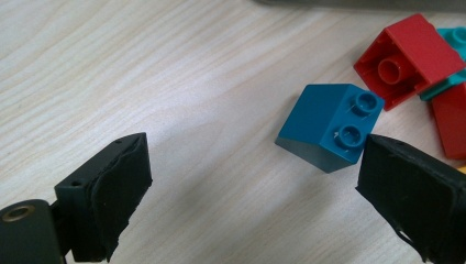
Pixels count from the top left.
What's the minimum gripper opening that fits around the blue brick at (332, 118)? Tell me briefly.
The real-world width of the blue brick at (332, 118) is close to 3.0 cm.
